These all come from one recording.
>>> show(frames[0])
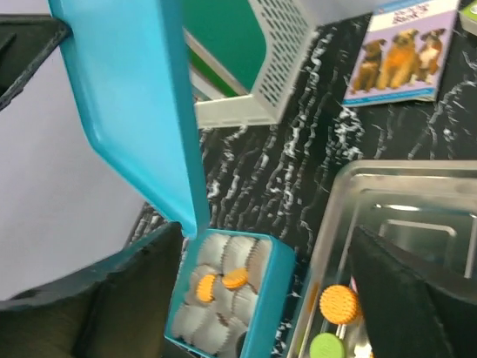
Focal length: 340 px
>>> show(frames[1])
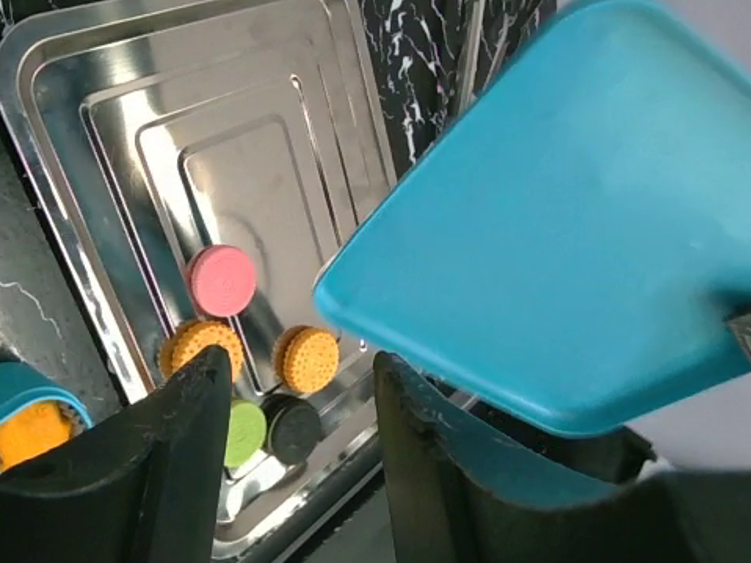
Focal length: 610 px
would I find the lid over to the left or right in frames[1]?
right
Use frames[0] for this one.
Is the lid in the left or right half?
left
